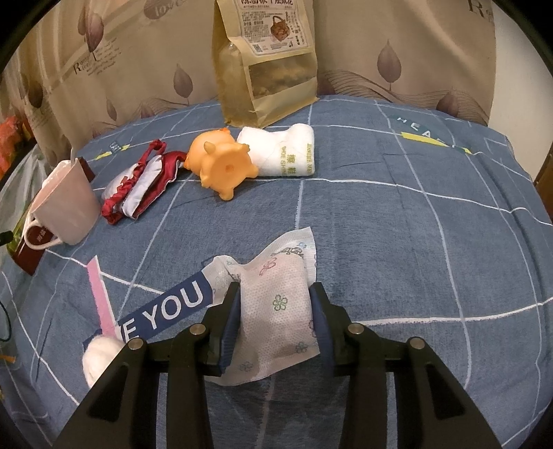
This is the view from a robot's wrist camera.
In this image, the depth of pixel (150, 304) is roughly 13.0 cm.
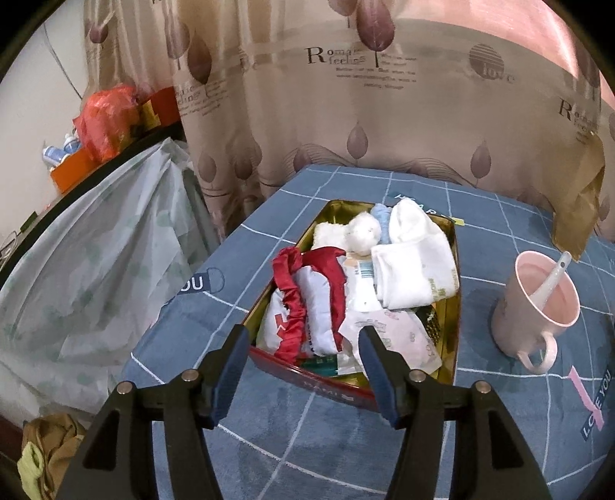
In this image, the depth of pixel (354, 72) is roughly 34.6 cm.
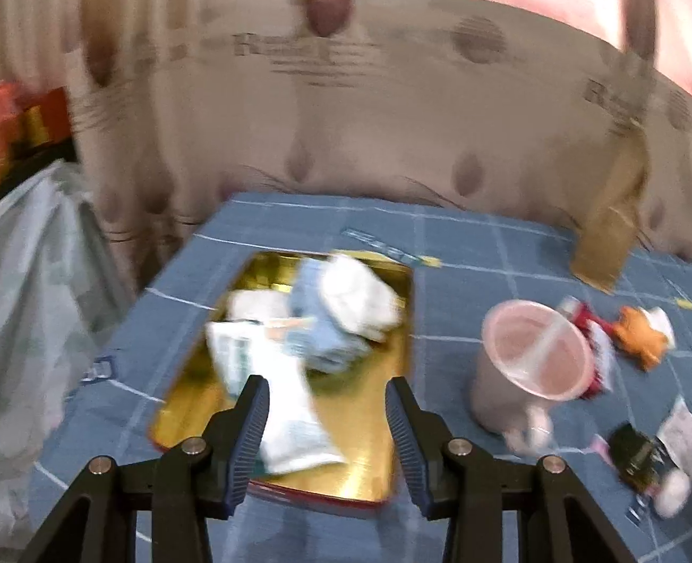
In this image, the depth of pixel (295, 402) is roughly 21.8 cm.
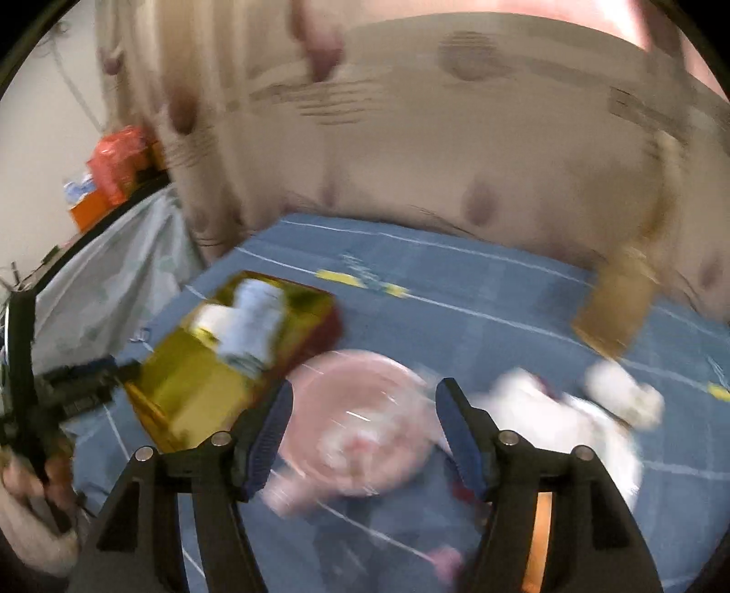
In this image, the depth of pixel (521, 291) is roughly 31.8 cm.
